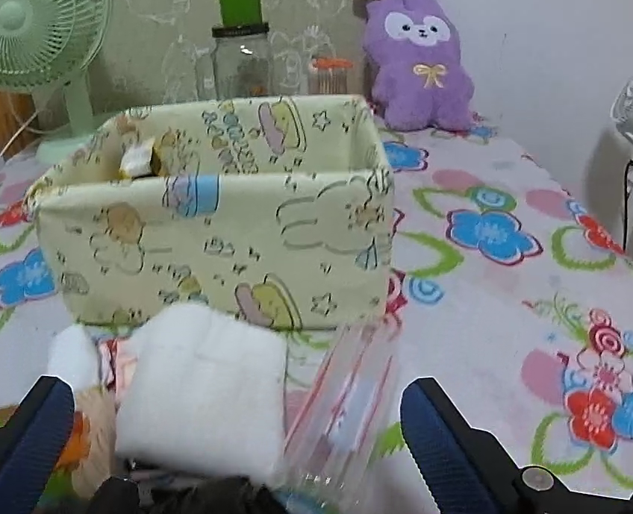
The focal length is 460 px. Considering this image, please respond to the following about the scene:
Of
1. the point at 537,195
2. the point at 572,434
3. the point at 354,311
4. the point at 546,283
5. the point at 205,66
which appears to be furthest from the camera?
the point at 205,66

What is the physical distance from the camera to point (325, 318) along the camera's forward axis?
0.254 metres

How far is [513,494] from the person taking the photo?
7.0 centimetres

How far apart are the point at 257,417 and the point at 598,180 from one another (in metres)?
0.865

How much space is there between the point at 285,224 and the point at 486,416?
139mm

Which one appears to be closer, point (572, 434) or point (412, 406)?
point (412, 406)

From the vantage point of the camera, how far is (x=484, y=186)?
16.86 inches

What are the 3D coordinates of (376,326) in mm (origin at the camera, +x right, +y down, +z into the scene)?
(30, 34, 227)

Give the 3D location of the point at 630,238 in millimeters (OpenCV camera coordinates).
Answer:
(547, -31, 658)

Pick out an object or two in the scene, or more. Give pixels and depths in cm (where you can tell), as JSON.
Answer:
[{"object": "folded white towel", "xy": [207, 397], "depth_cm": 18.5}, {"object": "clear striped pouch", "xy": [345, 419]}, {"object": "pale yellow fabric bin", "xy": [219, 233], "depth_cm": 22.4}]

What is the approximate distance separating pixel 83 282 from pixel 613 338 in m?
0.328

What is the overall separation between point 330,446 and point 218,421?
4.7cm

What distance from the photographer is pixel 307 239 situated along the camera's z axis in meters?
0.225

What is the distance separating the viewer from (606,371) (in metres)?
0.227

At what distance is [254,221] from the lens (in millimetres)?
219

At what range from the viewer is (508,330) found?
0.858 ft

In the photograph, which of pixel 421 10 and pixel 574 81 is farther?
pixel 574 81

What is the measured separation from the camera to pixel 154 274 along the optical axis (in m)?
0.239
